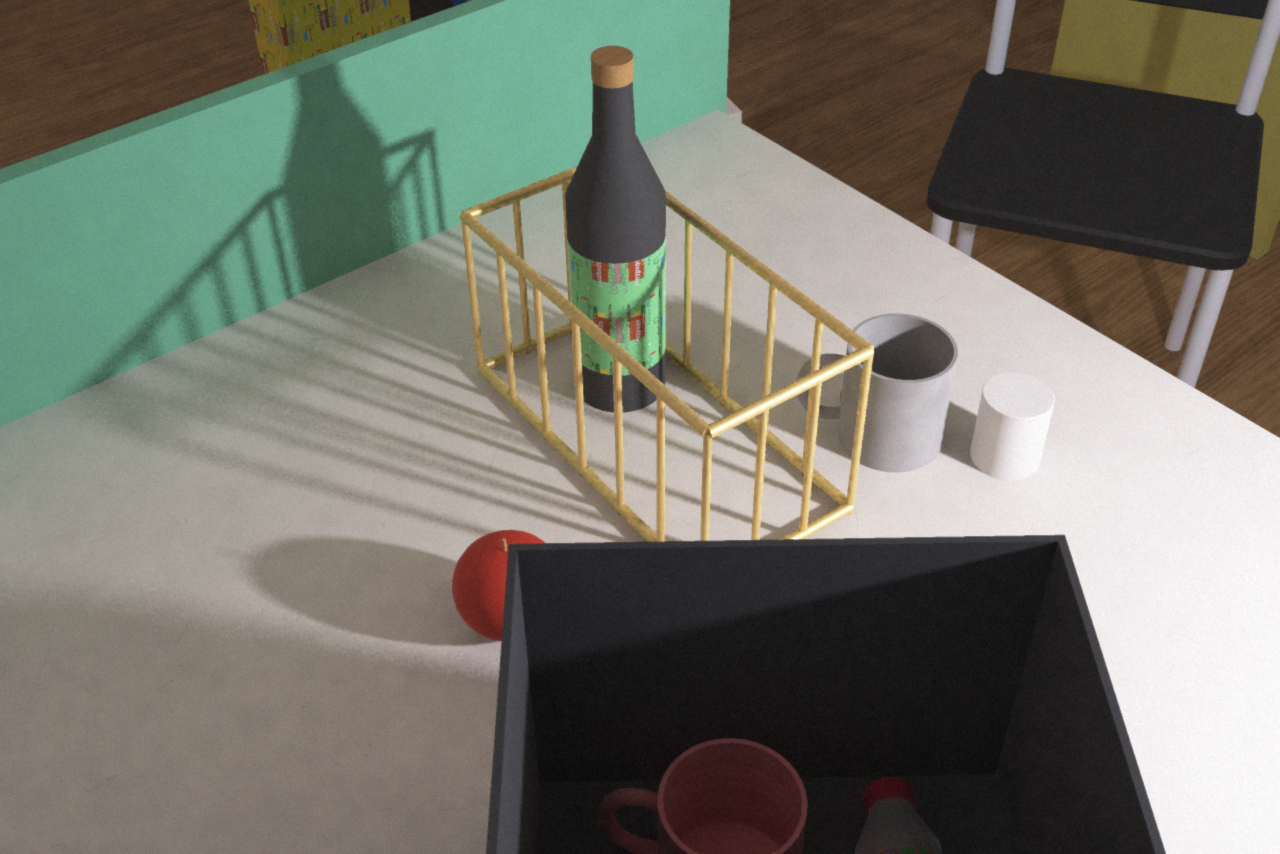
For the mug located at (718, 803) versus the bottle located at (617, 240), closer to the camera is the mug.
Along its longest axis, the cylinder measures 0.083 m.
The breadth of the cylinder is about 0.052 m.
